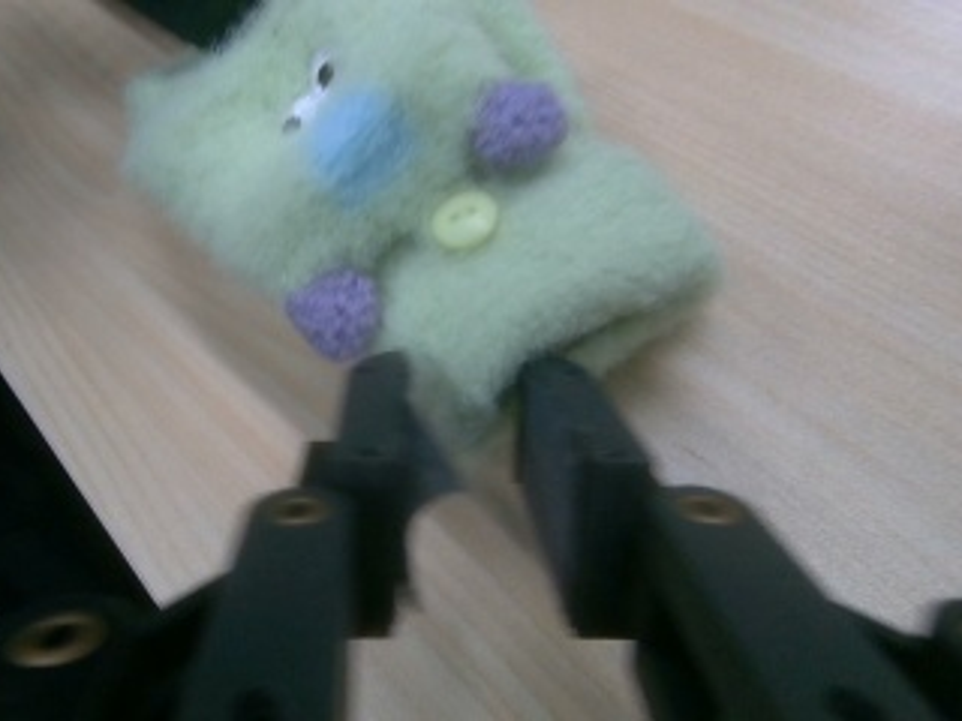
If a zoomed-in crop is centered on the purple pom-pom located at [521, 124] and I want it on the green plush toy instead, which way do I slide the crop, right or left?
left
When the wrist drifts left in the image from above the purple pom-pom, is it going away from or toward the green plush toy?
toward
